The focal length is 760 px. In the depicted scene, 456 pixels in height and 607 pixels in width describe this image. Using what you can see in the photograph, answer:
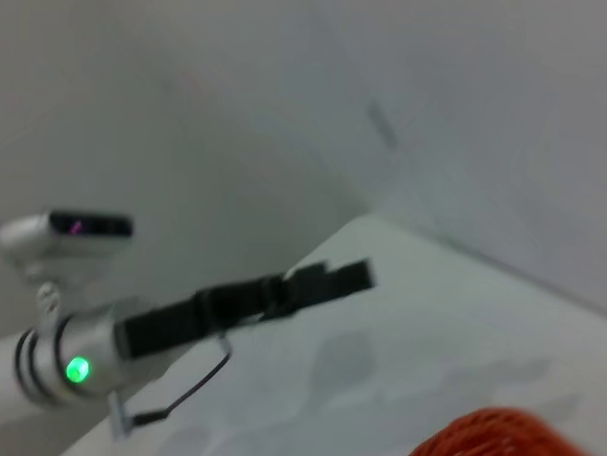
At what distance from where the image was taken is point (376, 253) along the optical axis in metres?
0.816

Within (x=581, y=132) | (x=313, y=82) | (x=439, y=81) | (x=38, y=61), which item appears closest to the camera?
(x=581, y=132)

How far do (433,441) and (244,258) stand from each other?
75.1 cm

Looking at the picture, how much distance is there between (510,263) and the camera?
65.5 cm

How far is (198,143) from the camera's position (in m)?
1.107

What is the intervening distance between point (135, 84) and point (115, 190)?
0.145 meters

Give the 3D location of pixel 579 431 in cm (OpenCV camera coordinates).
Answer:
(17.9, 13.2, 49.2)

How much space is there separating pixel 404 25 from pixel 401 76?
0.188 ft

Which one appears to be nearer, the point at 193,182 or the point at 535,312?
the point at 535,312

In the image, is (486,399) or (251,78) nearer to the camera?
(486,399)

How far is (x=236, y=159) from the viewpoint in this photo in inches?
44.08

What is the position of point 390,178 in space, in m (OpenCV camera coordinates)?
(0.085, -0.048, 0.745)

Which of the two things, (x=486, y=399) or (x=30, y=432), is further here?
(x=30, y=432)

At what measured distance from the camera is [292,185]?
100.8cm

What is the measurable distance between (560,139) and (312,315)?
37.7 cm

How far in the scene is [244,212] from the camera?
1169 mm

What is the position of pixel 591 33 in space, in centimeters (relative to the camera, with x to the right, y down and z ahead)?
(14.7, -10.0, 39.2)

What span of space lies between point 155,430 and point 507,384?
14.73 inches

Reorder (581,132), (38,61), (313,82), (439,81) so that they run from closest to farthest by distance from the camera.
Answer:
(581,132), (439,81), (313,82), (38,61)

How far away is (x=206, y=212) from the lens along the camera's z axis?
44.89 inches

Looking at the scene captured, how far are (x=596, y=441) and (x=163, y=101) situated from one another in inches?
29.96

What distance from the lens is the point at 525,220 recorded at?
0.581 m

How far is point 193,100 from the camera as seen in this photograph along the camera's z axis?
3.522ft
